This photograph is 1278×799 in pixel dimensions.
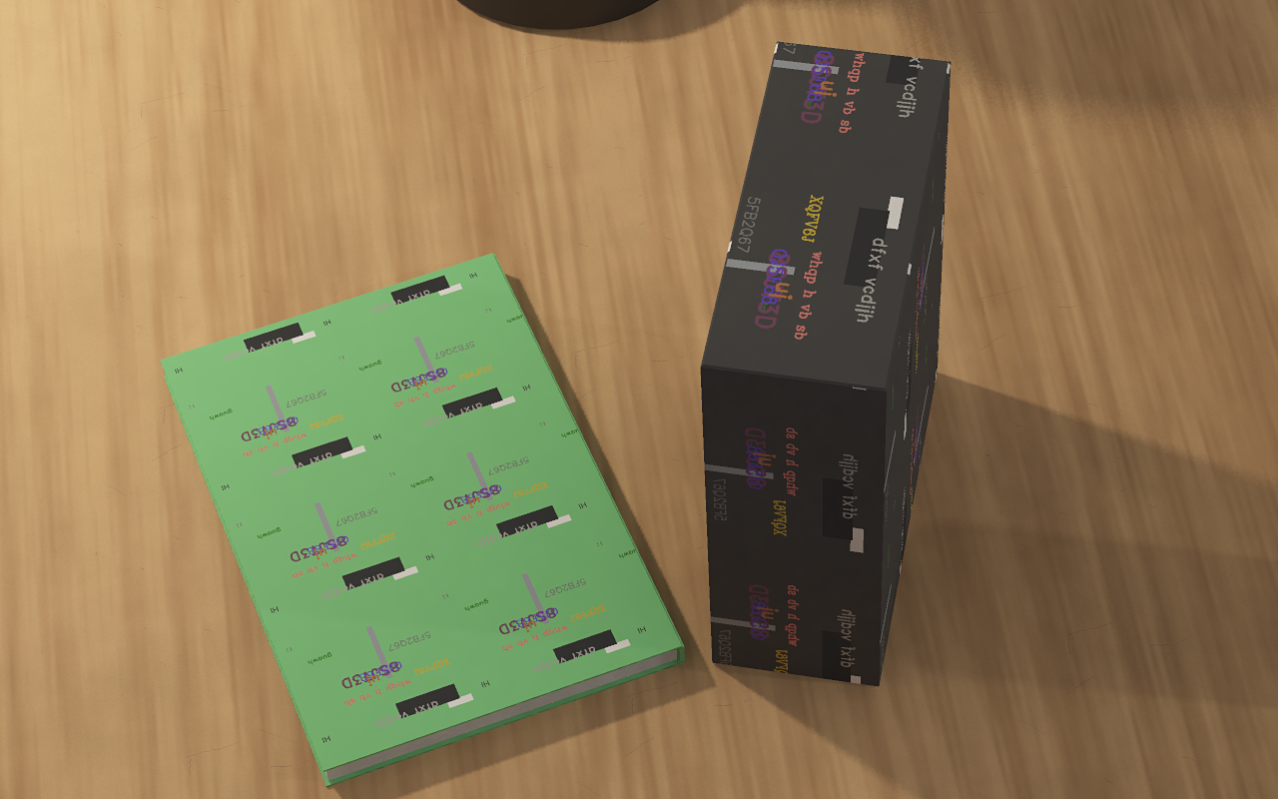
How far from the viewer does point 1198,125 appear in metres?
1.559

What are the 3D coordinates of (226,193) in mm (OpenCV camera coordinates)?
(-177, -88, 1557)

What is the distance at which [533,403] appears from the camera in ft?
4.809

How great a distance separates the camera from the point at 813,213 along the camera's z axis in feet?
4.242

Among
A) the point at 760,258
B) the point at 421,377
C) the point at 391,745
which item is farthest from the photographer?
the point at 421,377

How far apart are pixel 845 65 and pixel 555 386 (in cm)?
21.0

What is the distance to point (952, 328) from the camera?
149.7cm

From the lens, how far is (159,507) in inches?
57.33

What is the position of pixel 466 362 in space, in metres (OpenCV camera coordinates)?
(-0.070, -0.015, 1.480)

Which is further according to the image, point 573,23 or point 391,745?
point 573,23

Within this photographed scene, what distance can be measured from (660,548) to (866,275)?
7.98 inches

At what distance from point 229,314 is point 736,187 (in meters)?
0.222

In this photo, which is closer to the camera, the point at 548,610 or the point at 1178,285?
the point at 548,610

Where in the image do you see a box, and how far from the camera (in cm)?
(824, 361), 125.2 cm

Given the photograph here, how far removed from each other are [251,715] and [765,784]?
200mm

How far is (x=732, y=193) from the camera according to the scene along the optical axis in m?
1.546

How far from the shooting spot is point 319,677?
1.389 meters

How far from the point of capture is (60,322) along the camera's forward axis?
4.977ft
